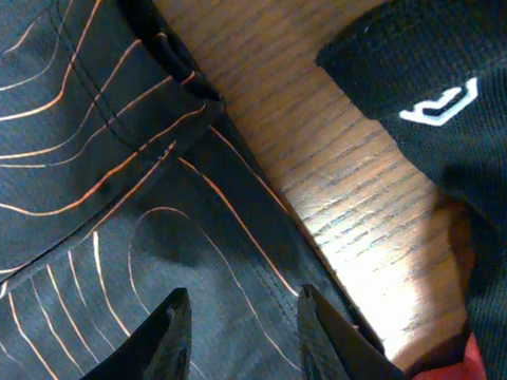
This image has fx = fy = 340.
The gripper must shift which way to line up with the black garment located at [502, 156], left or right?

right

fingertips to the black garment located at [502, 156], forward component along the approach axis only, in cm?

~0.5 cm

